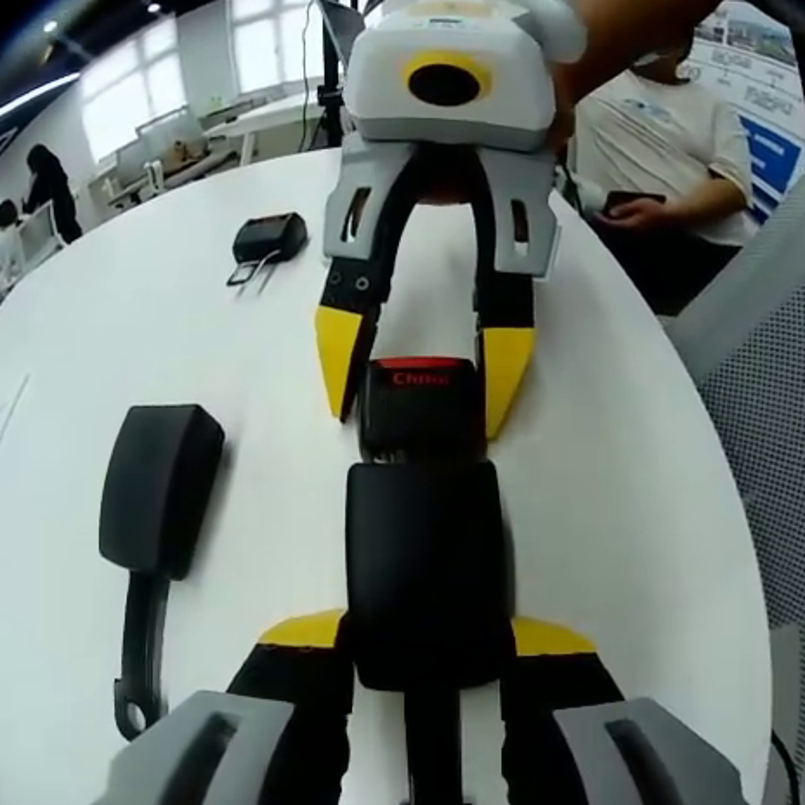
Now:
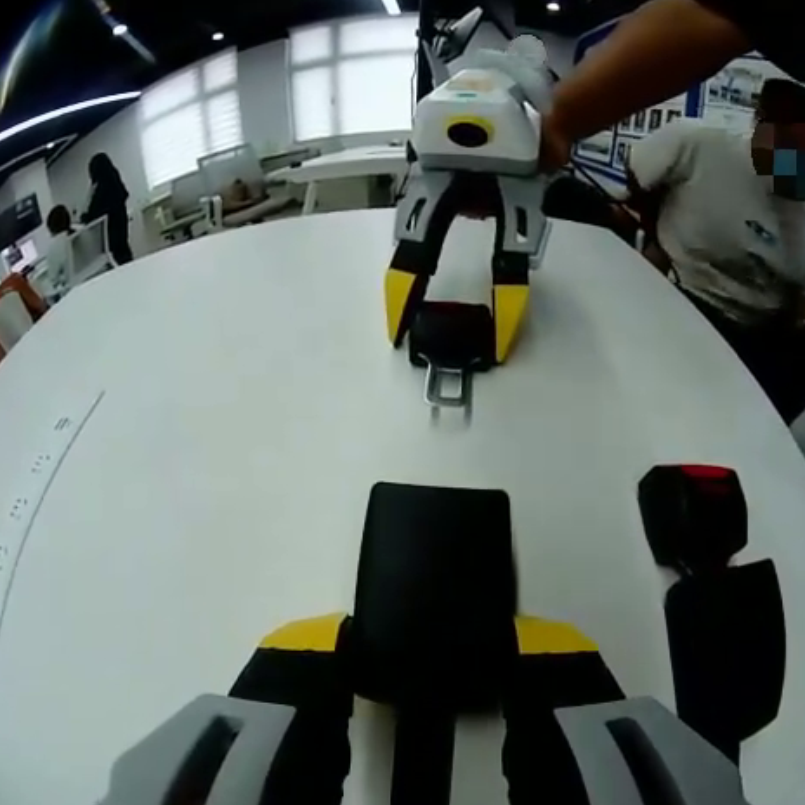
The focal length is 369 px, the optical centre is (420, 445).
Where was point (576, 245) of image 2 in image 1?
hidden
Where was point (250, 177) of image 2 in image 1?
[190, 137]
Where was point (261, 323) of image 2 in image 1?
[135, 281]
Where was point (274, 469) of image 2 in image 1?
[111, 391]
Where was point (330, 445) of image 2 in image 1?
[146, 366]
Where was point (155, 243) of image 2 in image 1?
[104, 215]
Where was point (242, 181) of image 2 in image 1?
[181, 142]
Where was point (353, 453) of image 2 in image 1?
[157, 369]
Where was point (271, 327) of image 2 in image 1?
[140, 283]
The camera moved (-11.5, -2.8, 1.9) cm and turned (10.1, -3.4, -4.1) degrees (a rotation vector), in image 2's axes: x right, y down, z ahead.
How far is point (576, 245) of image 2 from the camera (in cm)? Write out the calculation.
Match in image 1: hidden, so can't triangulate
Depth ≈ 41.3 cm
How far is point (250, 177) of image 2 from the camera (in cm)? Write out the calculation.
Match in image 1: (190, 137)
Lens distortion: too large to triangulate
Depth ≈ 179.5 cm
